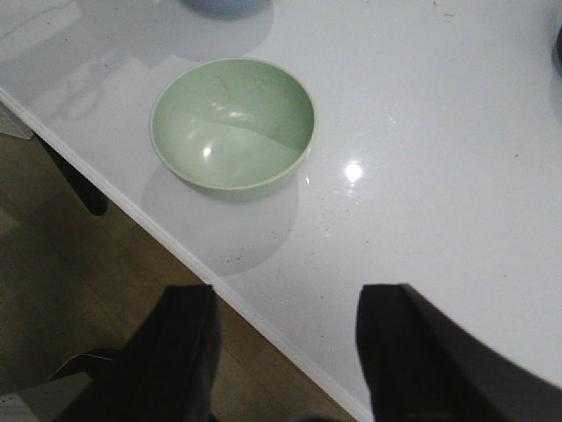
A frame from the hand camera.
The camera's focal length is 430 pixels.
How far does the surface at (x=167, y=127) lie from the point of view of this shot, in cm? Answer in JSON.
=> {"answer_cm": 36.4}
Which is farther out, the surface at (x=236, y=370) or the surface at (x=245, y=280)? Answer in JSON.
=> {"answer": "surface at (x=236, y=370)"}
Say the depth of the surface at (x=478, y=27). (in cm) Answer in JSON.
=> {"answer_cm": 48.9}
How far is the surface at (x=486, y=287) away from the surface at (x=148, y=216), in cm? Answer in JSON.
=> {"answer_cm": 28.2}
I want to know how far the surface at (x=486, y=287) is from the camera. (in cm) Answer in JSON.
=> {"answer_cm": 34.5}
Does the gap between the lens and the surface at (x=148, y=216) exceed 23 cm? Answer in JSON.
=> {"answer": true}
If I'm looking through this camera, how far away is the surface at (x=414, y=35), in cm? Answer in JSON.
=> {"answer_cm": 48.2}
